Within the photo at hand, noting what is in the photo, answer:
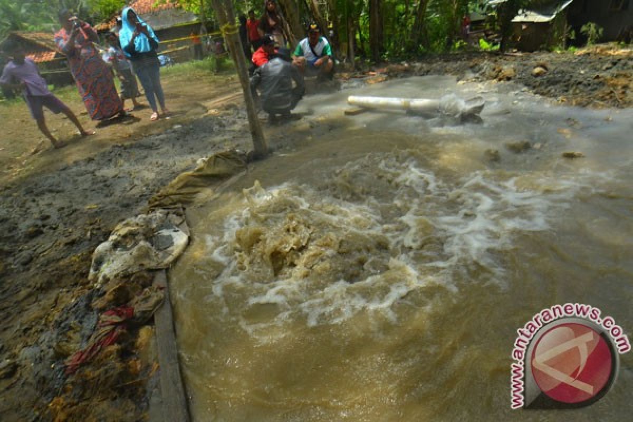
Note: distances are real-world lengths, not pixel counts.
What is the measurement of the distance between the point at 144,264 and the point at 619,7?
596 inches

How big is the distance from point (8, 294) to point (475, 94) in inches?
296

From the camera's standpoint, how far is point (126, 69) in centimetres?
872

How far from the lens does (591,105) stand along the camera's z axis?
5363mm

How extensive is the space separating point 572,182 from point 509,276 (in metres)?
1.77

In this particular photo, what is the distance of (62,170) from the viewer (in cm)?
552

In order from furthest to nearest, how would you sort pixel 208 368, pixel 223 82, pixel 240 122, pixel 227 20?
1. pixel 223 82
2. pixel 240 122
3. pixel 227 20
4. pixel 208 368

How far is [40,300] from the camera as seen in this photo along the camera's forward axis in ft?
9.98

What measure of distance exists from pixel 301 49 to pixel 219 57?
25.0 feet

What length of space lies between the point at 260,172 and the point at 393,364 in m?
3.39

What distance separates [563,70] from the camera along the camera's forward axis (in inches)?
257

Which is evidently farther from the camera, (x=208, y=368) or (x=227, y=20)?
(x=227, y=20)

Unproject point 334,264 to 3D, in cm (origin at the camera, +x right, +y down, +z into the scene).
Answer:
(15, 46, 297)

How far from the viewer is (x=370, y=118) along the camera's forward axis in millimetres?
6332

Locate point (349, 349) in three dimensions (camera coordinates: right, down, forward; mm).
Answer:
(220, 926, 2305)

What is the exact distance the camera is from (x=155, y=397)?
2.12 metres

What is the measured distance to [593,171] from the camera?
3754 millimetres

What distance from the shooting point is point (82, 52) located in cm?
691

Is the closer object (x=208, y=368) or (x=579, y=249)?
(x=208, y=368)

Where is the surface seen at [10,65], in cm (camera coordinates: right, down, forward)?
(-532, -252, 601)

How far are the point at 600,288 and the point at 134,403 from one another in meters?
3.16

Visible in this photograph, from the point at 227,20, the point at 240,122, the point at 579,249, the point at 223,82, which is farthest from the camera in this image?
the point at 223,82

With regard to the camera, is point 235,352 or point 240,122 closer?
point 235,352
